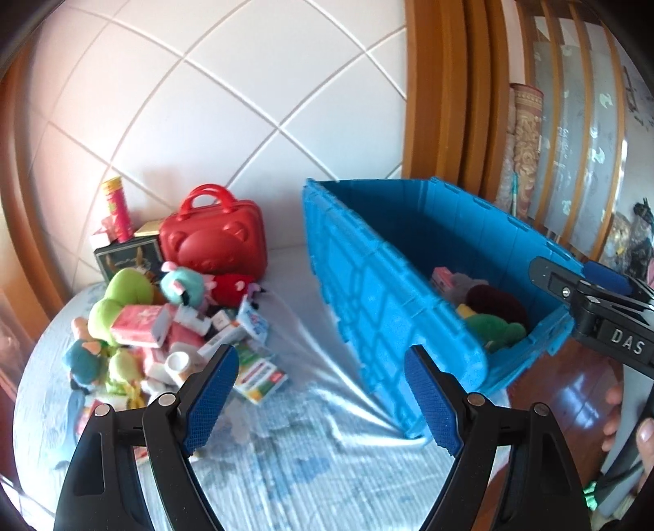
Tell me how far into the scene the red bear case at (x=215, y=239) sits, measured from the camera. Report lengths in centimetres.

60.3 centimetres

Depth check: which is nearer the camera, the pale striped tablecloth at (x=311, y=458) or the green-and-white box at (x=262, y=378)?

the pale striped tablecloth

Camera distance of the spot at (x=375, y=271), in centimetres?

29.1 centimetres

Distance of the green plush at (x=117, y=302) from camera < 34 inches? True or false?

true

